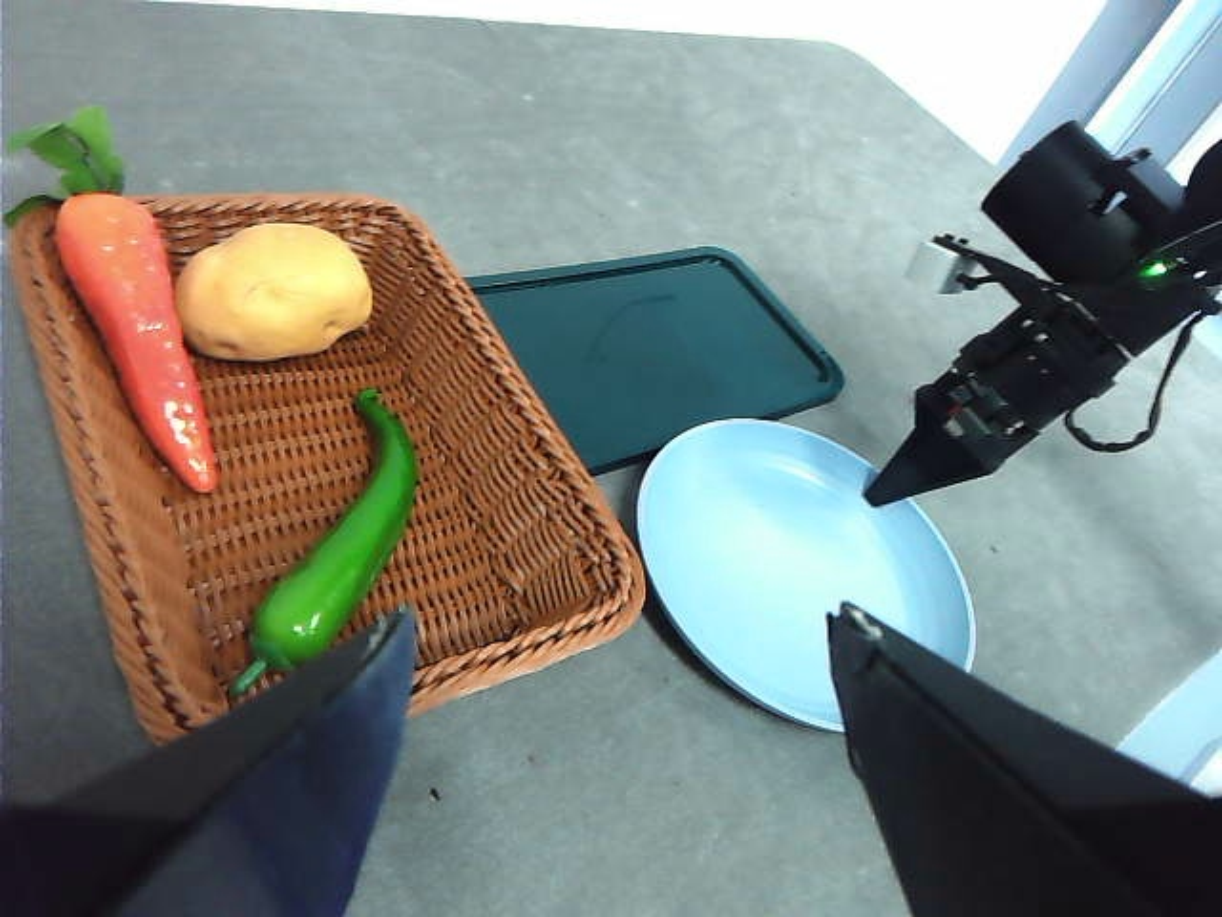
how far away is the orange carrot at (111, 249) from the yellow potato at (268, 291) approx. 6.5 cm
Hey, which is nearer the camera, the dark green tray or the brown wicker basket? the brown wicker basket
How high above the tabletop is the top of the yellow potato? approx. 7.3 cm
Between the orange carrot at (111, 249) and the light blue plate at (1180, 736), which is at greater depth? the light blue plate
